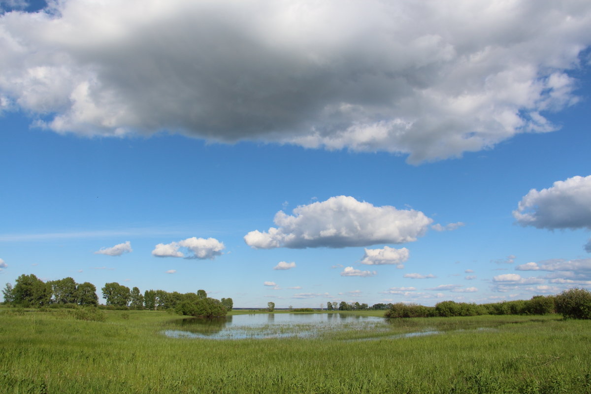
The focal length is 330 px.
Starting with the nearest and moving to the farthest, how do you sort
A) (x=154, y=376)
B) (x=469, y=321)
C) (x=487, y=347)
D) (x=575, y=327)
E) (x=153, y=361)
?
(x=154, y=376)
(x=153, y=361)
(x=487, y=347)
(x=575, y=327)
(x=469, y=321)

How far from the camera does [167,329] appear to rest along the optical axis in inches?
1519

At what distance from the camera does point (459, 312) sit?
62531 millimetres

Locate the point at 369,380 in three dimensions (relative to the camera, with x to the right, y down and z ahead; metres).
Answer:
(2.31, 5.75, 10.27)

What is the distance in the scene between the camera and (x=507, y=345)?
17.9 meters

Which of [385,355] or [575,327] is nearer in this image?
[385,355]

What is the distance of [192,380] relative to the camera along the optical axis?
10.9 metres

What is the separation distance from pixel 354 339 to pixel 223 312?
58.8 meters

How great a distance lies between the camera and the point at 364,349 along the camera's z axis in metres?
18.9

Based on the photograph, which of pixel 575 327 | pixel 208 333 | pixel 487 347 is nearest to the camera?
pixel 487 347

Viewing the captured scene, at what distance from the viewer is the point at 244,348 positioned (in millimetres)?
20172

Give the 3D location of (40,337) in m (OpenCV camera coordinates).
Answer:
(-15.04, 8.27, 19.34)

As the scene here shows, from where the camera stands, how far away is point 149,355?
16484mm

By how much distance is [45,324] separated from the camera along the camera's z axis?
86.0 feet

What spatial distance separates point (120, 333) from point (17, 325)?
6948 mm

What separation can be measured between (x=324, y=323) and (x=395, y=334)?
22.0 m

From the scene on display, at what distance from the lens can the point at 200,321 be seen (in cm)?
5884

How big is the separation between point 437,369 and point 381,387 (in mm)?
4013

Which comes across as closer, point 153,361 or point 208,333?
point 153,361

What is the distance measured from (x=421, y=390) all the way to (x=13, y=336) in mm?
22360

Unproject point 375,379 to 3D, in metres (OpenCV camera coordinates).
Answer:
(2.46, 5.63, 10.09)

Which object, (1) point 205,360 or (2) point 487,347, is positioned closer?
(1) point 205,360

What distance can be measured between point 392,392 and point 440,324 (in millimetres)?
38543
